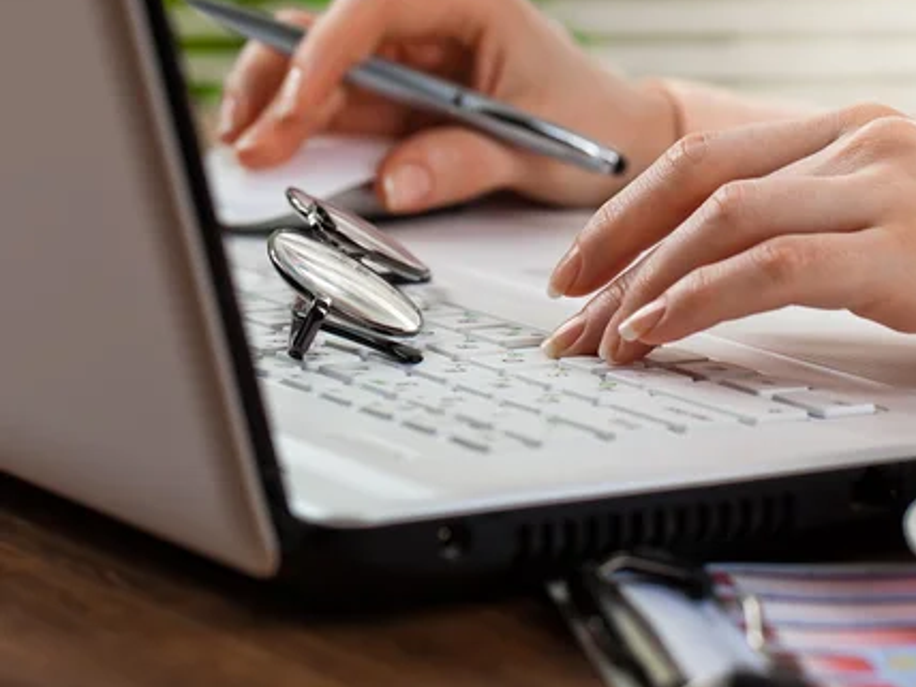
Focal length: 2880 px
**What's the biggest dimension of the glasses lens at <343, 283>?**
Roughly 5.0 centimeters.

